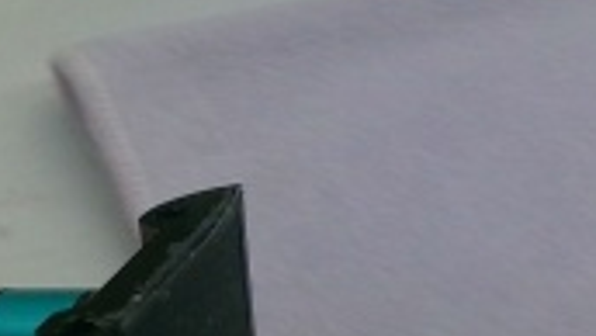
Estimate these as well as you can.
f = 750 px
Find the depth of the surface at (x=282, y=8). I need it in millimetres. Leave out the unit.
251

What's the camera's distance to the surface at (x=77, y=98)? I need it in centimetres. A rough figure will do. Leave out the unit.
22

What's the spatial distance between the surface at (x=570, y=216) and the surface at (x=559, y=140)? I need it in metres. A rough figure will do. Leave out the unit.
0.03

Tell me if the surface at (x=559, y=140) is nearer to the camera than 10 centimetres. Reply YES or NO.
NO

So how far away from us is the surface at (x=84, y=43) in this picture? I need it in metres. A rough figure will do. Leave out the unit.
0.23

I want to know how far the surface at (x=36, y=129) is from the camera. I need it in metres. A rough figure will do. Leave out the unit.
0.21

